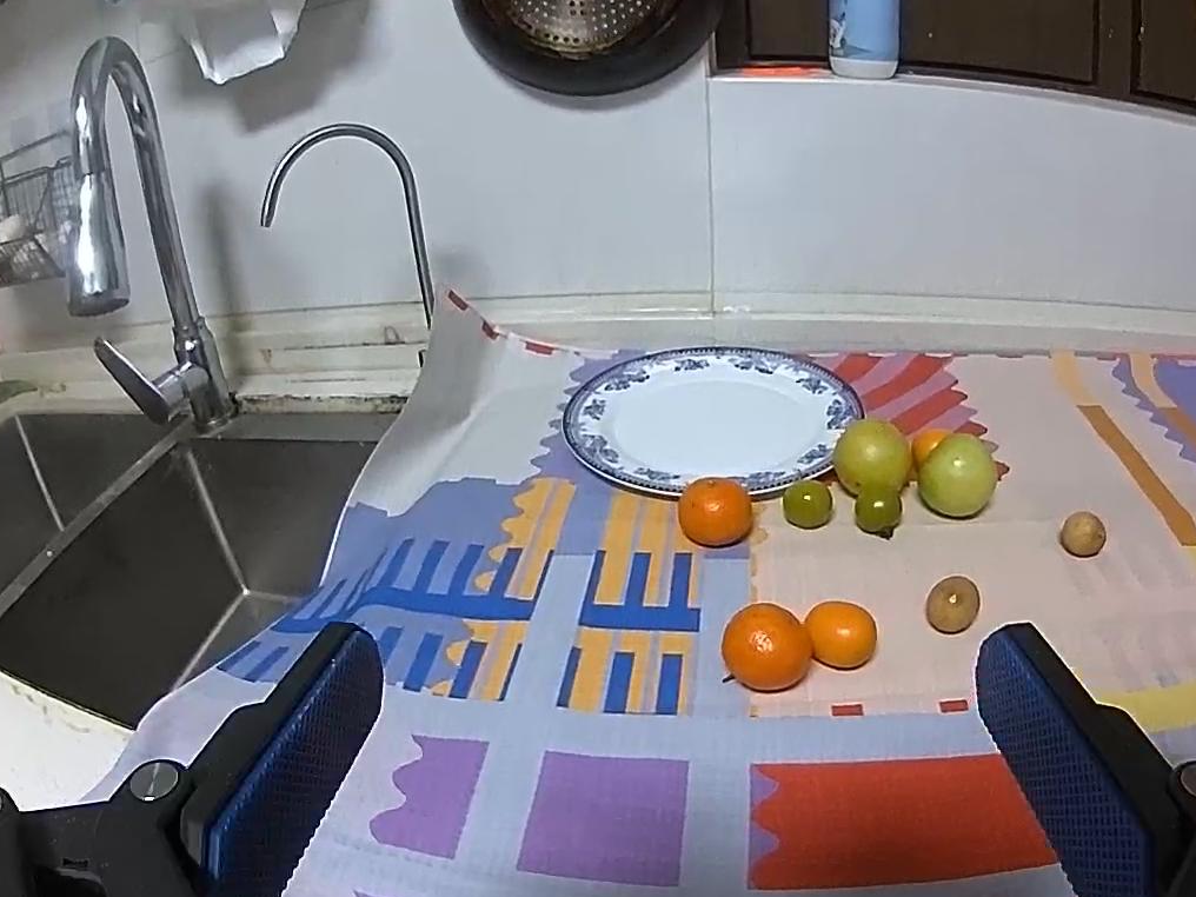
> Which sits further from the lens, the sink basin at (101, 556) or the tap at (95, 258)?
The sink basin sits farther back.
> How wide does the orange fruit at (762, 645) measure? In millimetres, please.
roughly 40mm
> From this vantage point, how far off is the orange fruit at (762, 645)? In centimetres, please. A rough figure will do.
30cm, roughly.
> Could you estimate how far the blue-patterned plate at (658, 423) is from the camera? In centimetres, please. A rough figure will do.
Roughly 54cm.
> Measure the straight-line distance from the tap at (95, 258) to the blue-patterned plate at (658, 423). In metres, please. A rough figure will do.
Close to 0.42m.
